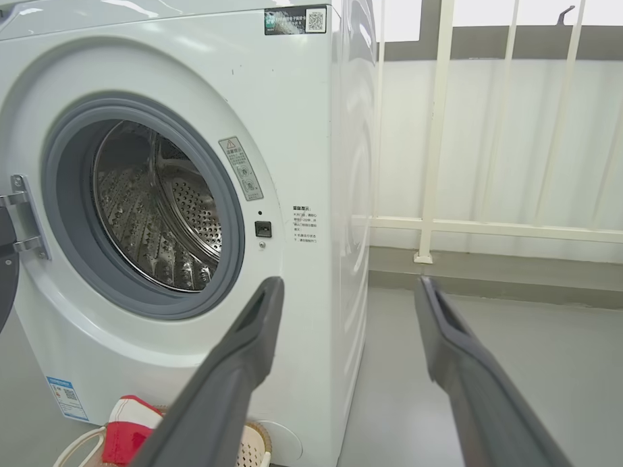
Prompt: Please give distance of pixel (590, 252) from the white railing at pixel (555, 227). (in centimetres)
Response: Approx. 24.7cm.

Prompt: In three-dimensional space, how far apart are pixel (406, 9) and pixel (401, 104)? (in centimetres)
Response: Approx. 28.4cm.

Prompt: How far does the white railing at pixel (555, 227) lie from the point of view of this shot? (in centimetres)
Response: Approx. 108.8cm.

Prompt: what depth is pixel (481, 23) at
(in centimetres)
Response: Approx. 98.0cm.

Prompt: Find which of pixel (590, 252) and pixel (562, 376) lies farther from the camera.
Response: Pixel (590, 252).

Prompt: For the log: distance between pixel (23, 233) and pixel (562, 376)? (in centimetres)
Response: Approx. 113.9cm.

